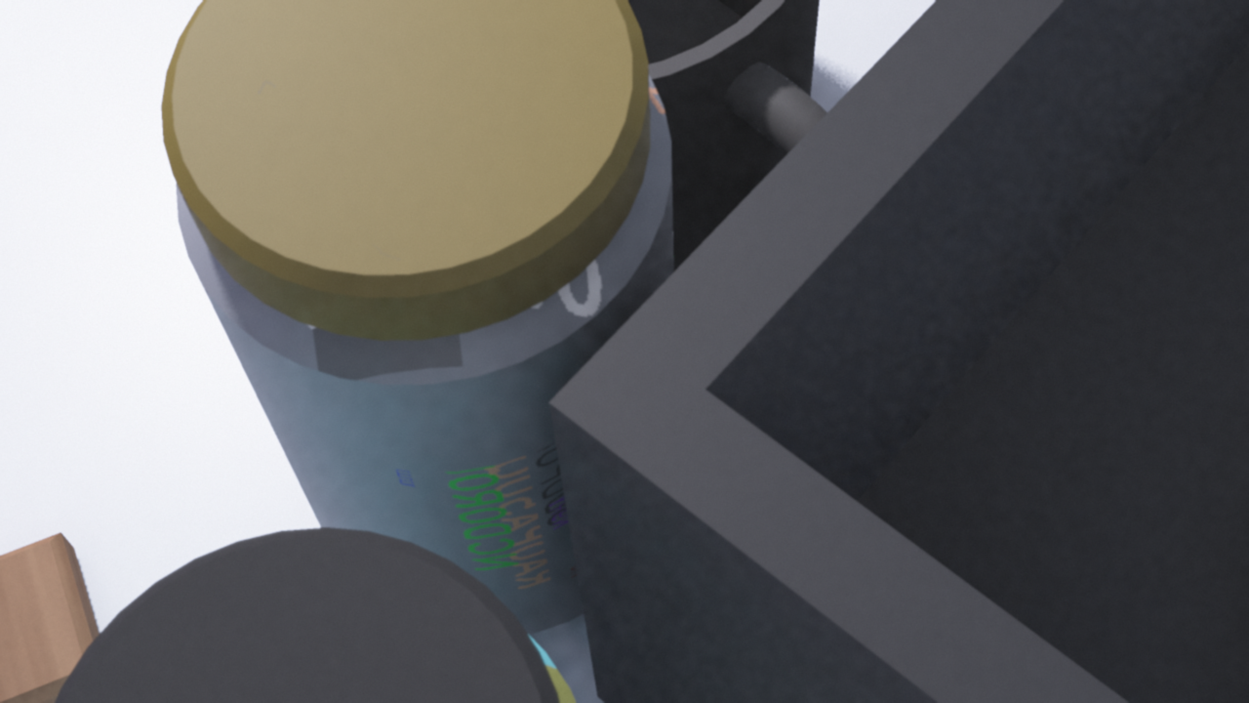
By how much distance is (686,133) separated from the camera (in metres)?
0.307

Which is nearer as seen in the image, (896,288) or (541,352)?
(541,352)

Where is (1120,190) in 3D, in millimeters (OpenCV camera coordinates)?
(100, -32, 360)

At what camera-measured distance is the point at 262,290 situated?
22.4 centimetres

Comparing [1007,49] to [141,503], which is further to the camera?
[141,503]

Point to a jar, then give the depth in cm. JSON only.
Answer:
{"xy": [423, 250], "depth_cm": 21.5}

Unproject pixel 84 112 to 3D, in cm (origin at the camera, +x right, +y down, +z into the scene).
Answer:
(-11.6, -5.1, 38.3)

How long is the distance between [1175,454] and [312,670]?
19.4cm

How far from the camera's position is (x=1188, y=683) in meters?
0.314

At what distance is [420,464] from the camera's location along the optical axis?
25.2cm

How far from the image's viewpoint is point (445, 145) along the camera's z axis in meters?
0.222

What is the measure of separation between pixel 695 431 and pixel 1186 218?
18.4 cm

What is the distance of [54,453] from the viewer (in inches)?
13.61

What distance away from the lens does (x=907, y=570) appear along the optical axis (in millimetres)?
202

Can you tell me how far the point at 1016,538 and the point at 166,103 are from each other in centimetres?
17.7

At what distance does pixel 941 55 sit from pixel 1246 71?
0.545 ft

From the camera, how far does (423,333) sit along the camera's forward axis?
0.223m
